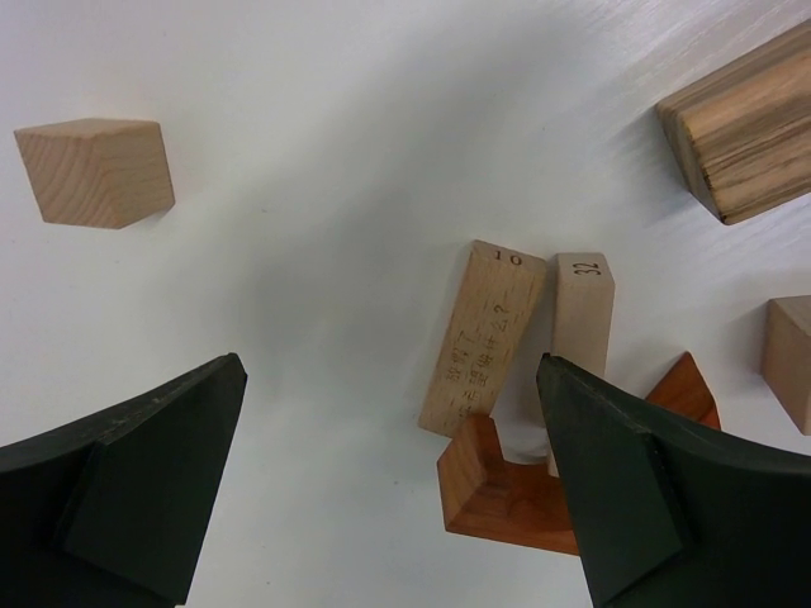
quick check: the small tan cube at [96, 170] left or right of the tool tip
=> Left, judging by the image.
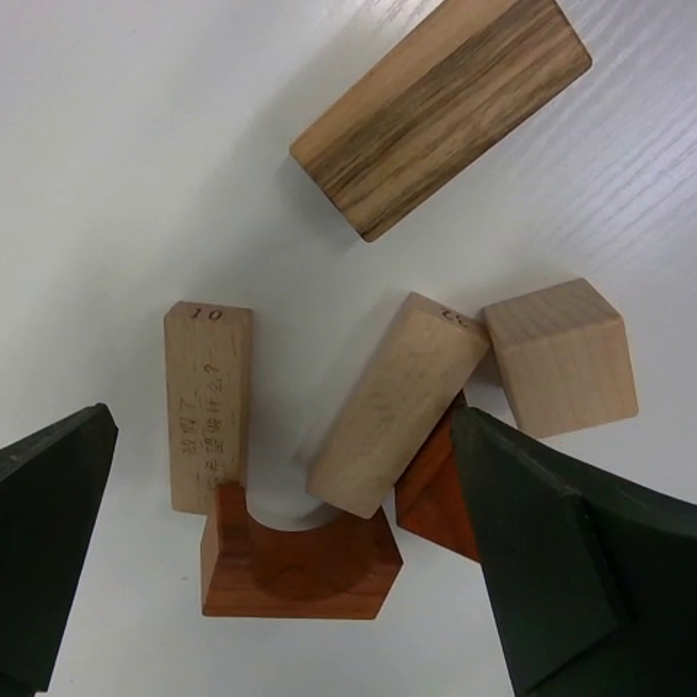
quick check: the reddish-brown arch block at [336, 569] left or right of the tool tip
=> Right, judging by the image.
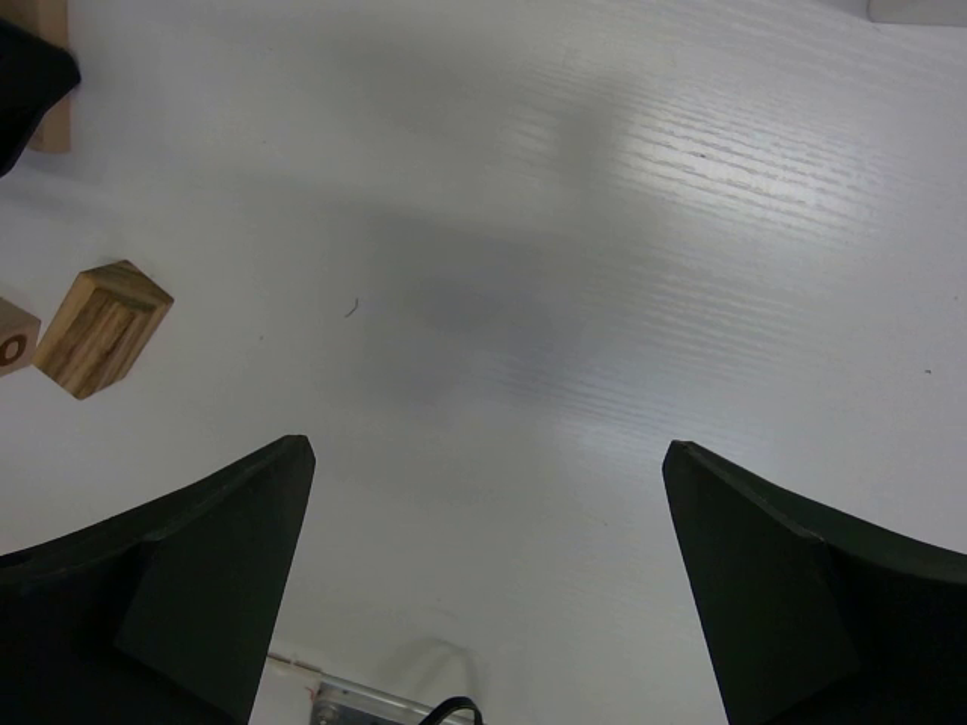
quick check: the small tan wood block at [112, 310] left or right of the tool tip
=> Left, judging by the image.
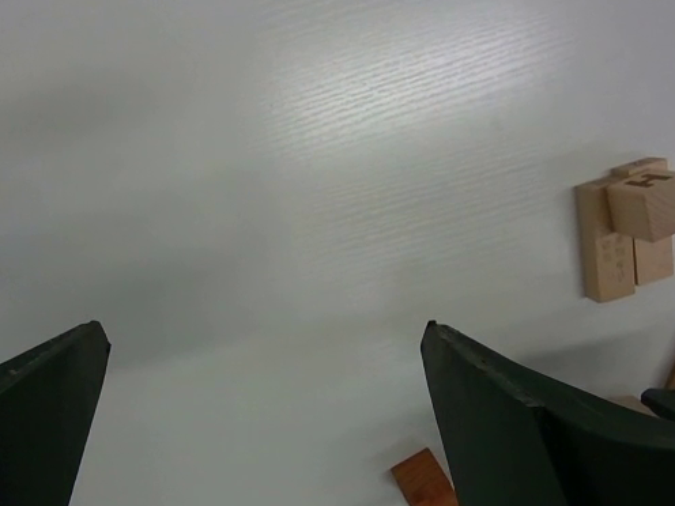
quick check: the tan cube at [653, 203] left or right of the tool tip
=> Right, judging by the image.
